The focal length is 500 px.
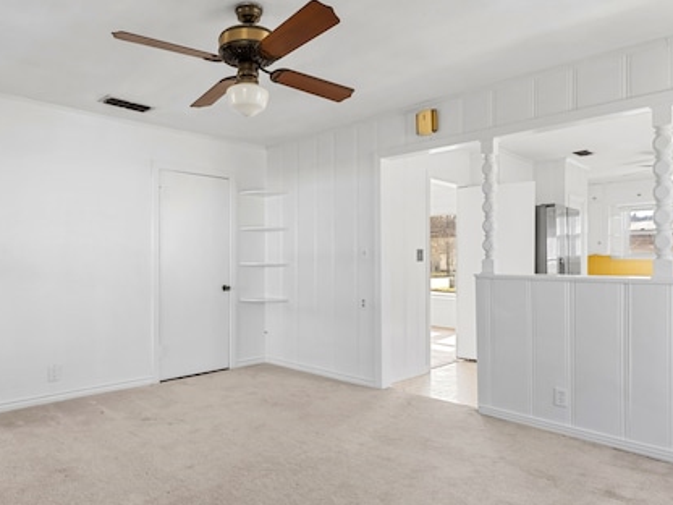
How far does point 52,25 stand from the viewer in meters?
2.77

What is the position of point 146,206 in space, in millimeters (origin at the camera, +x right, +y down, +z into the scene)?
(-1886, -454, 4743)

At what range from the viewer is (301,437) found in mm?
3388

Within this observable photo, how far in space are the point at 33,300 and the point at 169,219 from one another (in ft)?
5.01

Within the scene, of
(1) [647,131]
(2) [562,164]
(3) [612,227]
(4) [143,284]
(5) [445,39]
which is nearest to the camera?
(5) [445,39]

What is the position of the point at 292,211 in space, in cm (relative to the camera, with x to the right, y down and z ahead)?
(-53, -46, 568)

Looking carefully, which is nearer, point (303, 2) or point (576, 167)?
point (303, 2)

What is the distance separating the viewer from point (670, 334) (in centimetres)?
332

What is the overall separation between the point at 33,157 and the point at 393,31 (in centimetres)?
307

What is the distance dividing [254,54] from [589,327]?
2.82m

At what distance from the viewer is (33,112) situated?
399 cm

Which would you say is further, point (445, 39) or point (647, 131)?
point (647, 131)

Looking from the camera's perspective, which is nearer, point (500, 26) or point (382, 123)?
point (500, 26)

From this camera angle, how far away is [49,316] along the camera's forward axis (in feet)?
13.2

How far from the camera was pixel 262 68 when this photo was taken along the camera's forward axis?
2707 mm

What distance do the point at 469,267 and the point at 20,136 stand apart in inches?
197

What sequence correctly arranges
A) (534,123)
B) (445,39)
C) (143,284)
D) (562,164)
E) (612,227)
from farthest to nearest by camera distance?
1. (612,227)
2. (562,164)
3. (143,284)
4. (534,123)
5. (445,39)

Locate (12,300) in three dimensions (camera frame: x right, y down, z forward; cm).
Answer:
(-268, 39, 379)

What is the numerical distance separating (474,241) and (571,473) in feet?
11.7

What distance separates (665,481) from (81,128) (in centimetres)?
495

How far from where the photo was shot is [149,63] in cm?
337

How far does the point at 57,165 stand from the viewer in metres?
4.13

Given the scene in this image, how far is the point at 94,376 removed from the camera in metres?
4.28
